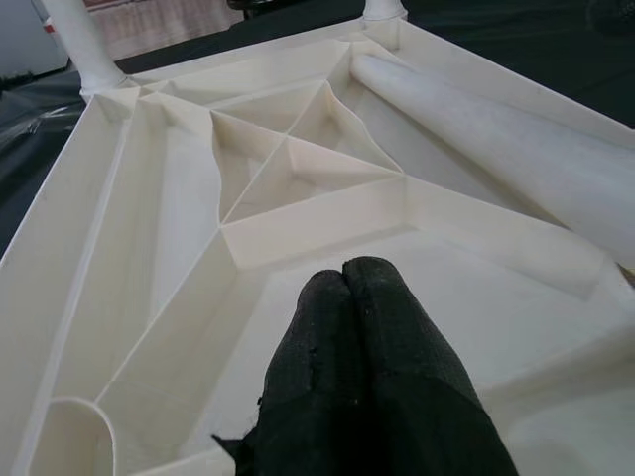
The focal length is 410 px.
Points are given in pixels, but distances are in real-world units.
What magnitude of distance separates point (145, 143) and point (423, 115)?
210 mm

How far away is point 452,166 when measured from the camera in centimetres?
23.6

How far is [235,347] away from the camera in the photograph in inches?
6.40

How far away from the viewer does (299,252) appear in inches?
7.88

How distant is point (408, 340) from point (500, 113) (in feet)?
0.53

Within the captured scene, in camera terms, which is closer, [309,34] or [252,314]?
[252,314]

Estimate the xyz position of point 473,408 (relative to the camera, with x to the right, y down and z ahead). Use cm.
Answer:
(2.2, 2.5, 5.8)

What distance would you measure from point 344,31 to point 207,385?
359 millimetres

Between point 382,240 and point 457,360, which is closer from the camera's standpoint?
point 457,360

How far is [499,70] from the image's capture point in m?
0.27

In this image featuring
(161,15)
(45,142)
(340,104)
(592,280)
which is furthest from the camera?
(161,15)

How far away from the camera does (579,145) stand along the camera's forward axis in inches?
6.06

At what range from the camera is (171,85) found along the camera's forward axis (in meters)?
0.37

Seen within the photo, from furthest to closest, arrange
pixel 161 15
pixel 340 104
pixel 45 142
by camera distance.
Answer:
pixel 161 15 > pixel 45 142 > pixel 340 104

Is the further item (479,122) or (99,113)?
(99,113)

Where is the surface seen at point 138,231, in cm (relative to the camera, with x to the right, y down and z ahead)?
(-10.5, -0.3, 23.3)

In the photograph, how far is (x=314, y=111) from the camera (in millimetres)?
279

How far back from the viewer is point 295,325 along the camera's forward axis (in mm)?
74

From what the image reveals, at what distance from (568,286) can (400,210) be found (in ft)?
0.26

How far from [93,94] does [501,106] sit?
1.192 ft

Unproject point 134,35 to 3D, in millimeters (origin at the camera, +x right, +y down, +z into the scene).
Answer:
(-483, -526, 1041)

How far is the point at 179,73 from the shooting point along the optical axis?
0.38 m

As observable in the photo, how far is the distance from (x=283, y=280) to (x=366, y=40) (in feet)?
0.88
